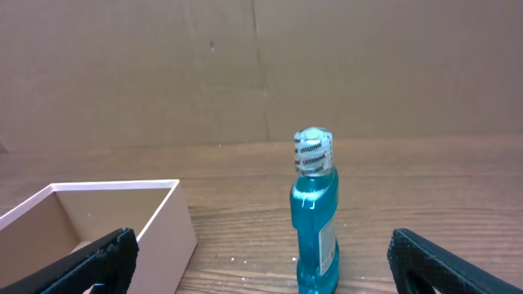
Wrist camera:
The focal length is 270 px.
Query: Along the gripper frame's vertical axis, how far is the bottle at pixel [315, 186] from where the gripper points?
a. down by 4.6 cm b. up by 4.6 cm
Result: a.
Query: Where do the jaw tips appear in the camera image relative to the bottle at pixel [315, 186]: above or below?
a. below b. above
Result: a.
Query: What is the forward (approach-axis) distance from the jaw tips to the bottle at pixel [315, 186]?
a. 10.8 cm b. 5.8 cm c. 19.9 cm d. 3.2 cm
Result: a.
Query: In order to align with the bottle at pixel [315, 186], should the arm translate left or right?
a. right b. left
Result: a.
